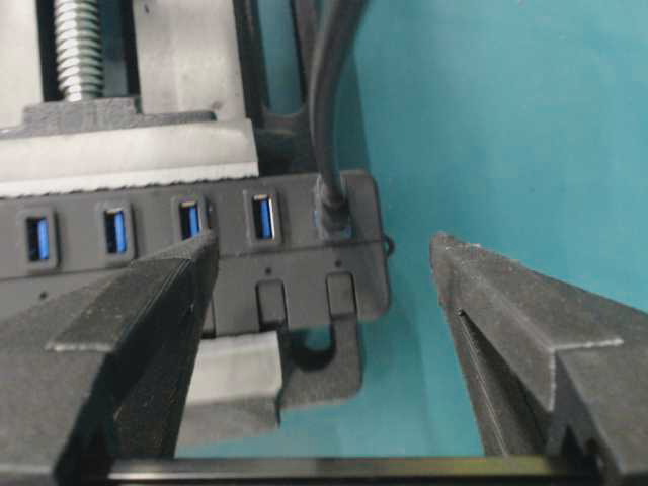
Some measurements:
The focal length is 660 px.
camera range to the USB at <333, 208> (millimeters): 162
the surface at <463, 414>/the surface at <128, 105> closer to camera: surface at <128, 105>
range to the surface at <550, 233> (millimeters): 257
